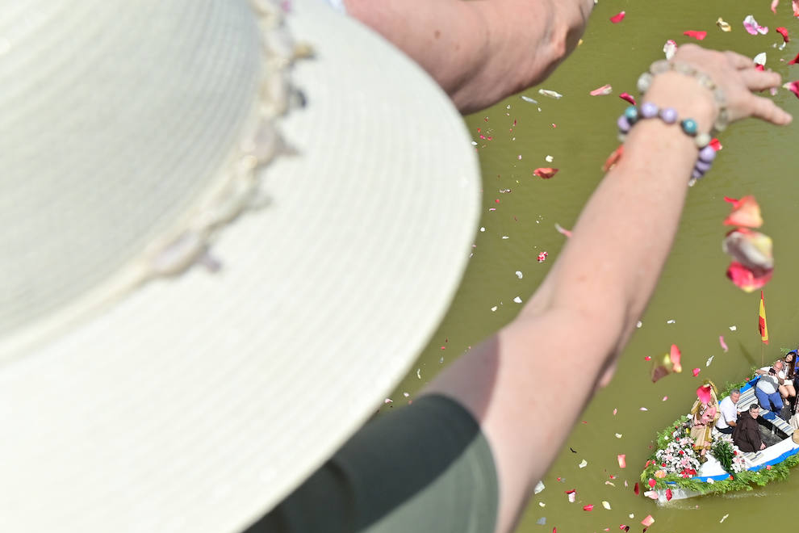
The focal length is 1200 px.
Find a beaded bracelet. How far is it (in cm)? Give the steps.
Location: (669, 120)
Edge pixels: (627, 107), (715, 159)
Span in the image = sqrt((715 - 627)^2 + (159 - 107)^2) = 102 px
Actual span ≈ 7.5 cm
Depth = focal length * actual span / span in the image = 1200 * 7.5 / 102 = 88.2 cm
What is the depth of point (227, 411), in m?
0.647
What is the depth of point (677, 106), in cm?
86.5
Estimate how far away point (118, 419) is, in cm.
63.3
